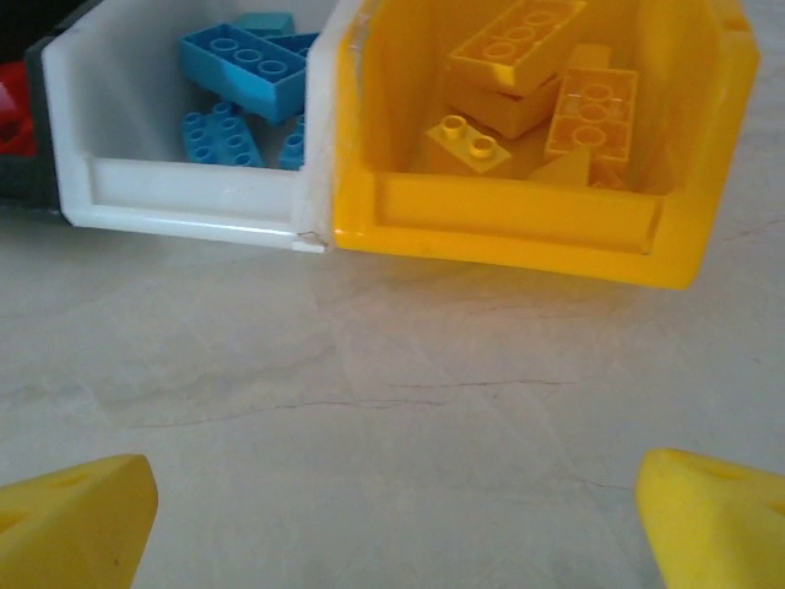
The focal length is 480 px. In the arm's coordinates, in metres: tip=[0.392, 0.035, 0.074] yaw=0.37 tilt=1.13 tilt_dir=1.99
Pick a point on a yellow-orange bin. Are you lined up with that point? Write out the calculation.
Yellow-orange bin: at (528, 231)
Spot straight below the gripper: (415, 544)
Offset right in the picture ≈ 0.042 m
Offset up in the picture ≈ 0.083 m
Picture right, in the arm's axes = (cos(yaw), sin(yaw)) = (cos(0.37), sin(0.37)) = (0.932, 0.362)
Picture up, in the arm's axes = (-sin(yaw), cos(yaw)) = (-0.362, 0.932)
Move = offset right * picture right + offset up * picture up = 0.042 * (0.932, 0.362) + 0.083 * (-0.362, 0.932) = (0.009, 0.093) m
New position = tip + move = (0.392, 0.035) + (0.009, 0.093) = (0.401, 0.128) m
Distance to move = sqrt(0.009^2 + 0.093^2) = 0.093 m
Lined up (within 0.02 m)? 0.093 >= 0.02, so no
